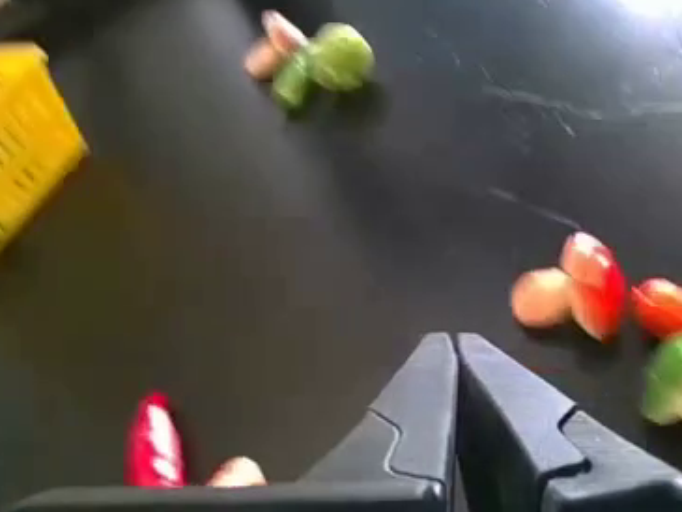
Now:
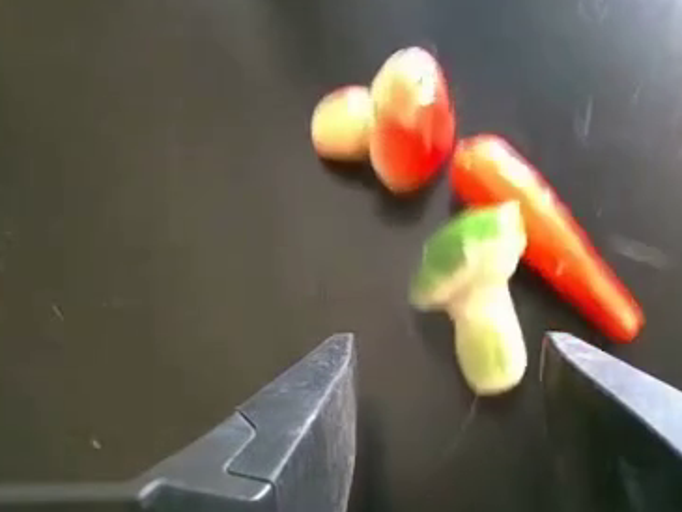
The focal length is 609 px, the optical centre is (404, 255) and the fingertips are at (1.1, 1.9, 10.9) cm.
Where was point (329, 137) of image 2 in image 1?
[529, 311]
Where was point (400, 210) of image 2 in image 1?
[601, 354]
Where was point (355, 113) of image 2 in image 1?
[549, 286]
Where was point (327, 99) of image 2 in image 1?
[517, 284]
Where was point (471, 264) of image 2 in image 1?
out of view
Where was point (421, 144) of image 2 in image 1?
[607, 298]
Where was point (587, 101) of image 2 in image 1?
out of view
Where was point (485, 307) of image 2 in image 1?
out of view
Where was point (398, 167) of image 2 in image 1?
[597, 318]
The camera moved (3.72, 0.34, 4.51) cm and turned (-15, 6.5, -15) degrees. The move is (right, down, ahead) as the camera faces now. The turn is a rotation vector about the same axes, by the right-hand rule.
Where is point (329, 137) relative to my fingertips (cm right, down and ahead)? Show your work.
Same point in image 1: (529, 311)
Lens distortion: small
With the camera's turn undone = (529, 311) rotated by (15, -6.5, 15) degrees = (461, 174)
Parallax in x = 461 - 329 = 132 px
Pixels from centre = 461 - 404 = 57 px
Depth = (focal length * move right - pixels from centre * move ahead) / parallax = (609 * 3.72 - 57 * 4.51) / 132 = (2265.48 - 257.07) / 132 = 2008.41 / 132 = 15.2 cm
Right of the camera = (x - centre x) * depth / focal length = (329 - 404) * 15.2 / 609 = -1.9 cm
Down from the camera = (y - centre y) * depth / focal length = (137 - 255) * 15.2 / 609 = -2.9 cm
From the fingertips = (right, down, depth) - fingertips = (-1.9, -2.9, 15.2) - (1.1, 1.9, 10.9) = (-3.0, -4.8, 4.3) cm
If I closed now, would that point be between the fingertips? no
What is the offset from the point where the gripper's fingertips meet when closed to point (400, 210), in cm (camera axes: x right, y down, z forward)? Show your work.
Same point in image 1: (601, 354)
Lens distortion: small
With the camera's turn undone = (601, 354) rotated by (15, -6.5, 15) degrees = (515, 231)
Parallax in x = 515 - 400 = 115 px
Pixels from centre = 515 - 404 = 111 px
Depth = (focal length * move right - pixels from centre * move ahead) / parallax = (609 * 3.72 - 111 * 4.51) / 115 = (2265.48 - 500.61) / 115 = 1764.87 / 115 = 15.3 cm
Right of the camera = (x - centre x) * depth / focal length = (400 - 404) * 15.3 / 609 = -0.1 cm
Down from the camera = (y - centre y) * depth / focal length = (210 - 255) * 15.3 / 609 = -1.1 cm
From the fingertips = (right, down, depth) - fingertips = (-0.1, -1.1, 15.3) - (1.1, 1.9, 10.9) = (-1.2, -3.0, 4.4) cm
If I closed now, would that point be between the fingertips? no
